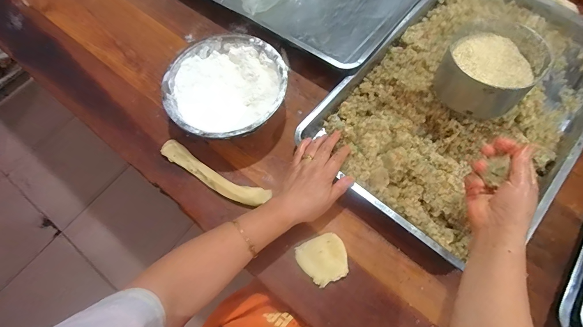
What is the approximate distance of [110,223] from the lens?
1250 millimetres

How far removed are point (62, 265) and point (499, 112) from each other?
4.963ft

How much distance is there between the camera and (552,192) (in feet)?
1.540

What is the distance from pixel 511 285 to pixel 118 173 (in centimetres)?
137.2

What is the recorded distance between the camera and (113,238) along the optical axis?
49.23 inches

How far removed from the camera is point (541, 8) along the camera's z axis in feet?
2.111

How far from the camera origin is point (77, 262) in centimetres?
120.5

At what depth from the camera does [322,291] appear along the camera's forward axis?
0.472 m

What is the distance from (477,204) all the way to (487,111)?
16.2 centimetres

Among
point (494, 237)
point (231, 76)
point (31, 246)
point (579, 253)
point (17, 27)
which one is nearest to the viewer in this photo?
point (494, 237)

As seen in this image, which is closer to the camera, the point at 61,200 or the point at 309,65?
the point at 309,65

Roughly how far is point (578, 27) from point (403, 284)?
66.3 centimetres

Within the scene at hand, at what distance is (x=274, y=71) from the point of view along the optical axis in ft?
1.906

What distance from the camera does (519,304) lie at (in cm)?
32.2

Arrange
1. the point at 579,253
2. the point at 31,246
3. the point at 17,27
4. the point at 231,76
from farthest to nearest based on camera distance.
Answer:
1. the point at 31,246
2. the point at 17,27
3. the point at 231,76
4. the point at 579,253

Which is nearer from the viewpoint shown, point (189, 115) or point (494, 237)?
point (494, 237)

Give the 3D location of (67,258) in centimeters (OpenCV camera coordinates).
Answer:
(-89.4, 38.0, 119.6)

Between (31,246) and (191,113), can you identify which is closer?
(191,113)

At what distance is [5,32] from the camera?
29.17 inches

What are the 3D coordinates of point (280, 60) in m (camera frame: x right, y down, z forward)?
(-0.020, -0.192, 0.561)

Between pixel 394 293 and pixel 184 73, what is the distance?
0.539m

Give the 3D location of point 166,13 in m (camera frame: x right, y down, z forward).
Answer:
(-0.324, -0.388, 0.781)

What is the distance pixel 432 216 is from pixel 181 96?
49.6cm
